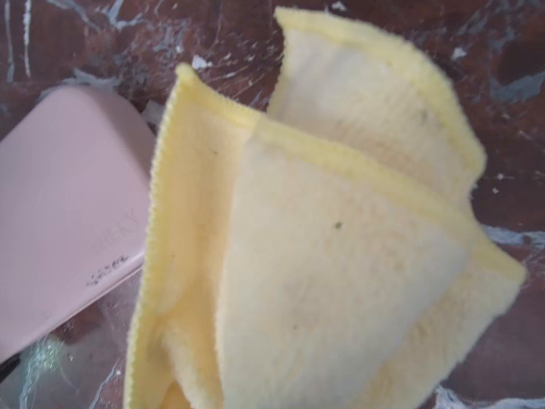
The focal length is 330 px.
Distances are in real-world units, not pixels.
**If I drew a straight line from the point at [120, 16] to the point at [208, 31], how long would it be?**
about 3.8 centimeters

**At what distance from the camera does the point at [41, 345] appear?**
about 18.5 centimeters

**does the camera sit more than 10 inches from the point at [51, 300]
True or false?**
false

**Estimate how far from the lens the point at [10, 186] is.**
about 12.9 centimeters

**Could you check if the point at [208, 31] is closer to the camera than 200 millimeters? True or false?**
true

